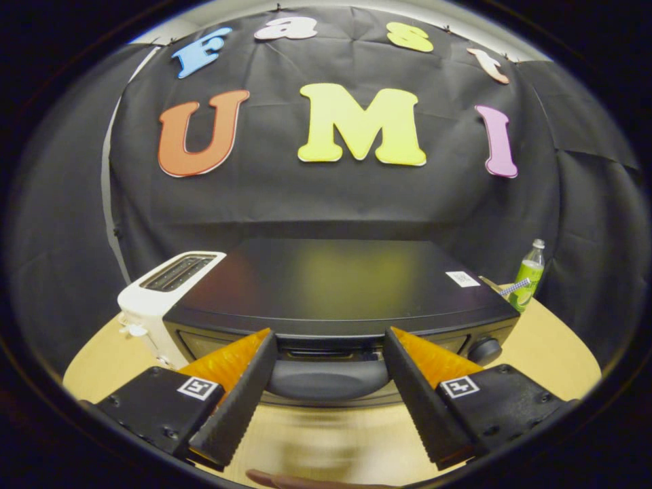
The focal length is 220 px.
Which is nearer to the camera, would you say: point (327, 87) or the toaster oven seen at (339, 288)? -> the toaster oven seen at (339, 288)
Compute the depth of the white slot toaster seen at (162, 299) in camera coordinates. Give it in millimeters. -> about 209 millimeters
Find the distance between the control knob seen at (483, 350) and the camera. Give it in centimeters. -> about 13.8 centimeters
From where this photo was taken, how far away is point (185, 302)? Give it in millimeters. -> about 165 millimeters
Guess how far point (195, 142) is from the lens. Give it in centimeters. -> about 49.2 centimeters
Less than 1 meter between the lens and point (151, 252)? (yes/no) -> yes
